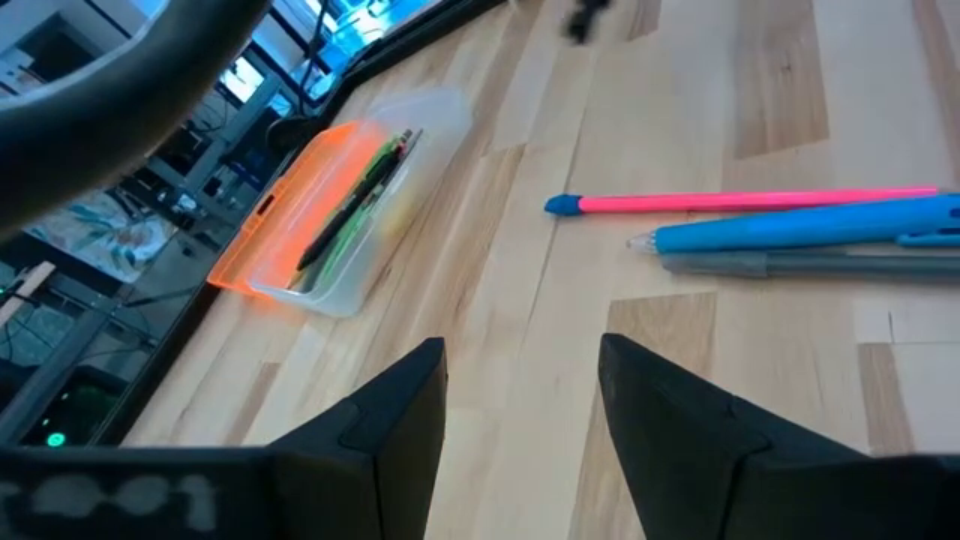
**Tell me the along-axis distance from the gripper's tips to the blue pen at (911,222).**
5.9 centimeters

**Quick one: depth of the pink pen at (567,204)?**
27.2 centimeters

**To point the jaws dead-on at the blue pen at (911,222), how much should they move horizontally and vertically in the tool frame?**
Right 13.1 centimeters; up 1.7 centimeters

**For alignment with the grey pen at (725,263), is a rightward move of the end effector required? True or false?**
True

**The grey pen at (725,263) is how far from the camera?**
19.4 centimeters

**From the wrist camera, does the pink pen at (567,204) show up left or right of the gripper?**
Right

